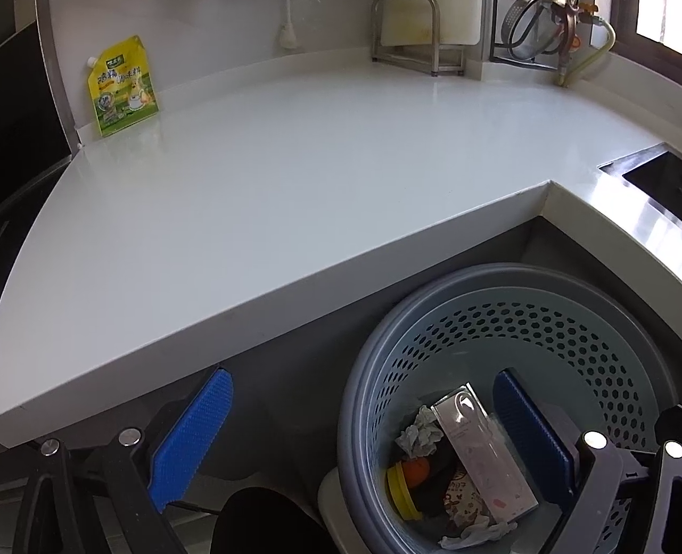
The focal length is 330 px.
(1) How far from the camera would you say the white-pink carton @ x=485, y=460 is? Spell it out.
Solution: Thirty centimetres
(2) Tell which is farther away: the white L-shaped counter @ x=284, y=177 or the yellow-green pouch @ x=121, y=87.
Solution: The yellow-green pouch
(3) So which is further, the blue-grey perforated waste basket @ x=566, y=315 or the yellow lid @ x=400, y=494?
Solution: The yellow lid
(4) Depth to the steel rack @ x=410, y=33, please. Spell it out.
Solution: Fifty centimetres
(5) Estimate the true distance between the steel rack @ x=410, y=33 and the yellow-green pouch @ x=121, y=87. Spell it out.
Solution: Fifty-seven centimetres
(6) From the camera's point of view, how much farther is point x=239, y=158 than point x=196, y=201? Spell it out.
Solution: Five centimetres
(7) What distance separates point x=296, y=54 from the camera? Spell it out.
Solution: Fifty-seven centimetres
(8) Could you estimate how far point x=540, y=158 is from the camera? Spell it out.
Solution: Twenty-five centimetres
